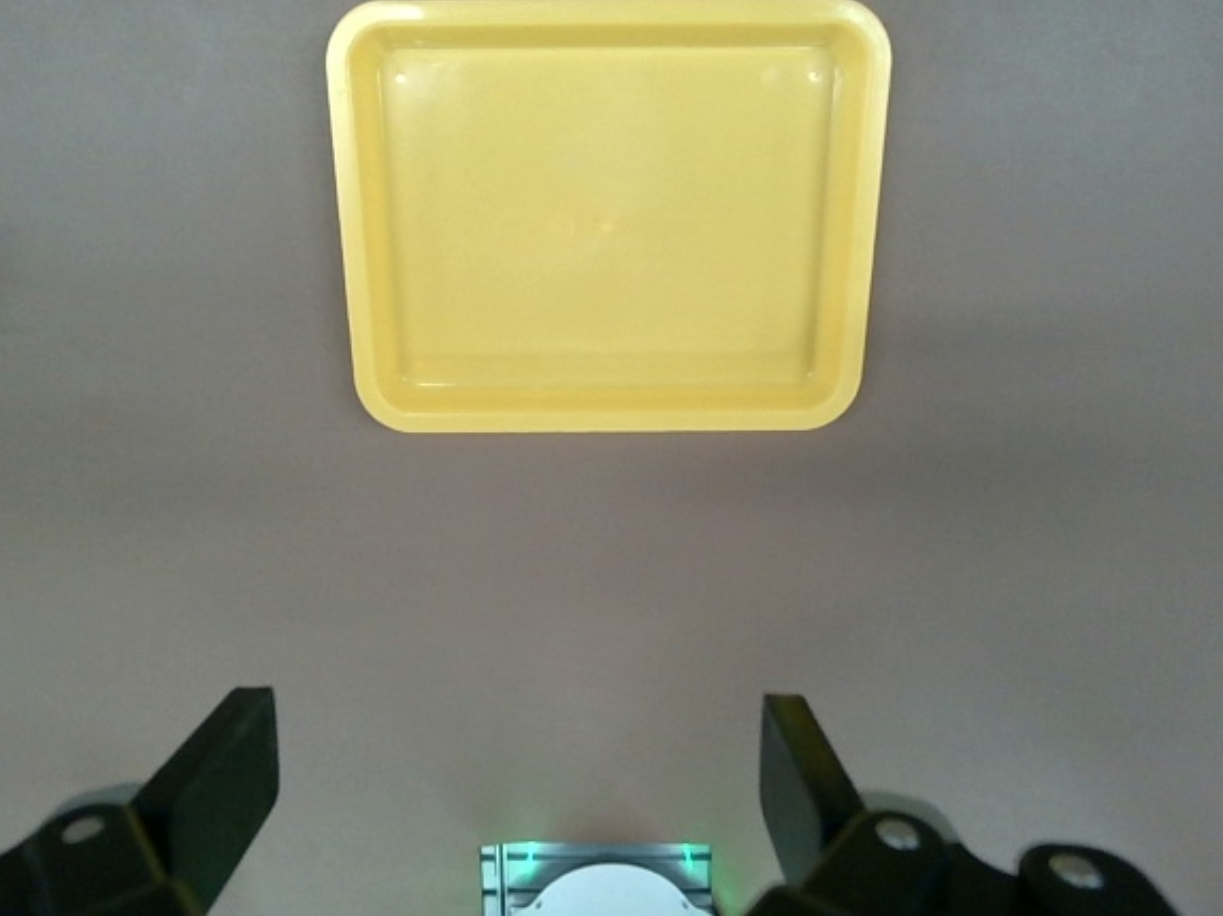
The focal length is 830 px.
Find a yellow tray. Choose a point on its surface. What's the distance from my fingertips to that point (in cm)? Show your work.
Where the fingertips would meet: pixel (526, 708), depth ≈ 16.4 cm
Yellow tray: pixel (610, 201), depth ≈ 53.5 cm
Forward = object depth - fingertip depth = 53.5 - 16.4 = 37.1 cm
Right of the fingertips ≈ 3.0 cm
Down from the fingertips ≈ -19.4 cm
Total distance = sqrt(forward^2 + right^2 + down^2) = sqrt(37.1^2 + 3.0^2 + (-19.4)^2) = 42.0 cm
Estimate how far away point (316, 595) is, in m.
0.624
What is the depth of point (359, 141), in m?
0.503
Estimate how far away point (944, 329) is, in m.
0.559
